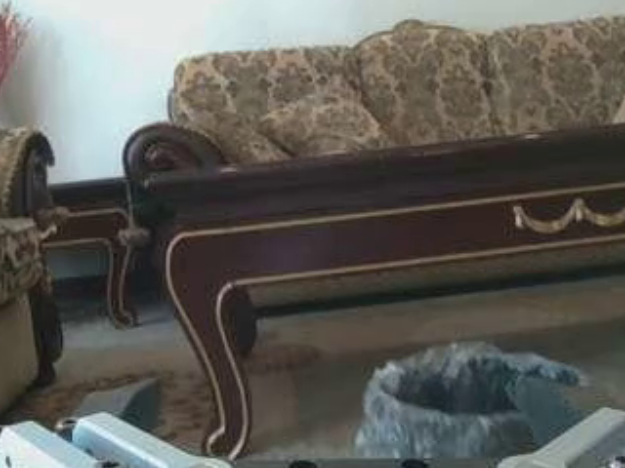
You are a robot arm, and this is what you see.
point [514, 0] depth value: 3.50 metres
point [608, 16] compared to the crinkled translucent bag at pixel [456, 392], nearer: the crinkled translucent bag at pixel [456, 392]
measured depth of point [526, 168]: 1.39 metres
additional distance point [239, 16] beyond point [379, 201]: 2.02 metres
which nearer point [118, 205] or point [327, 0]: point [118, 205]
point [608, 16] → the crinkled translucent bag at pixel [456, 392] length: 2.84 metres
